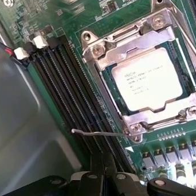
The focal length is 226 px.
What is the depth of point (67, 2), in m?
0.168
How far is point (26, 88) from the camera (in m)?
0.196
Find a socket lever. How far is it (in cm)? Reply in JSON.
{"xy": [96, 133], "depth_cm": 20.2}
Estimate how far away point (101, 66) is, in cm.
17.1
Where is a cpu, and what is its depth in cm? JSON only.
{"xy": [148, 78], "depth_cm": 16.4}
